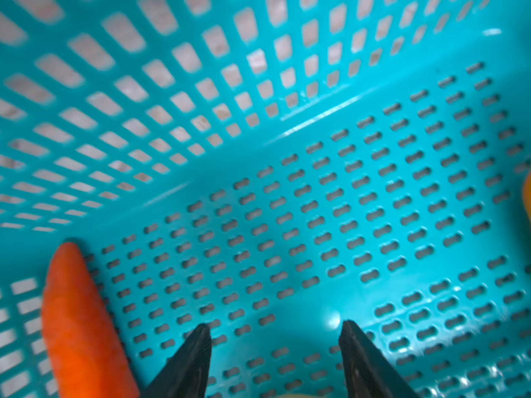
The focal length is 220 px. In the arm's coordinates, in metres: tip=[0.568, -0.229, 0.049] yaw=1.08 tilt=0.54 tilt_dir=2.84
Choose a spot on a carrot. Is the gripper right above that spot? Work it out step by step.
Carrot: at (77, 317)
Going straight down, the gripper lands at: (278, 311)
Offset right in the picture ~ -0.105 m
Offset up in the picture ~ -0.001 m
Picture right, in the arm's axes = (cos(yaw), sin(yaw)) = (cos(1.08), sin(1.08)) = (0.471, 0.882)
Picture up, in the arm's axes = (-sin(yaw), cos(yaw)) = (-0.882, 0.471)
Move = offset right * picture right + offset up * picture up = -0.105 * (0.471, 0.882) + (-0.001) * (-0.882, 0.471) = (-0.049, -0.093) m
Target = tip + move = (0.568, -0.229) + (-0.049, -0.093) = (0.519, -0.322) m
Length of the move = sqrt((-0.049)**2 + (-0.093)**2) = 0.105 m
Lined up (within 0.02 m)? 0.105 >= 0.02, so no
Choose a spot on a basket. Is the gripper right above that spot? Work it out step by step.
Basket: at (271, 173)
Going straight down, the gripper lands at: (278, 311)
Offset right in the picture ~ -0.004 m
Offset up in the picture ~ 0.071 m
Picture right, in the arm's axes = (cos(yaw), sin(yaw)) = (cos(1.08), sin(1.08)) = (0.471, 0.882)
Picture up, in the arm's axes = (-sin(yaw), cos(yaw)) = (-0.882, 0.471)
Move = offset right * picture right + offset up * picture up = -0.004 * (0.471, 0.882) + 0.071 * (-0.882, 0.471) = (-0.065, 0.030) m
Target = tip + move = (0.568, -0.229) + (-0.065, 0.030) = (0.503, -0.199) m
Length of the move = sqrt((-0.065)**2 + 0.030**2) = 0.072 m
Lined up (within 0.02 m)? 0.072 >= 0.02, so no
